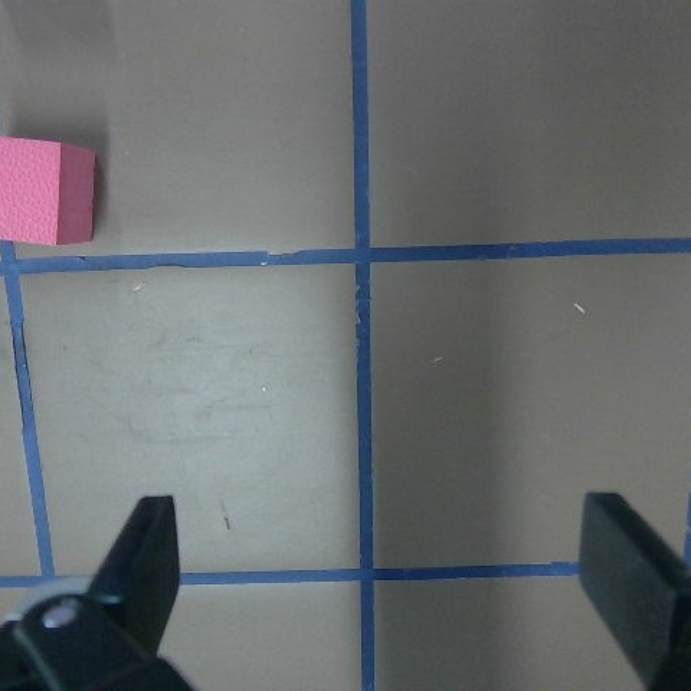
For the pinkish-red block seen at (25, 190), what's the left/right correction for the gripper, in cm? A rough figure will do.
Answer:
left 19 cm
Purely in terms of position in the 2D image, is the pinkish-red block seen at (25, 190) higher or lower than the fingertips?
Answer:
higher
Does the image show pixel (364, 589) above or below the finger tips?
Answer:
below
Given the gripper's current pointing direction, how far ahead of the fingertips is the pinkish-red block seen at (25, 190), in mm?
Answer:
245 mm
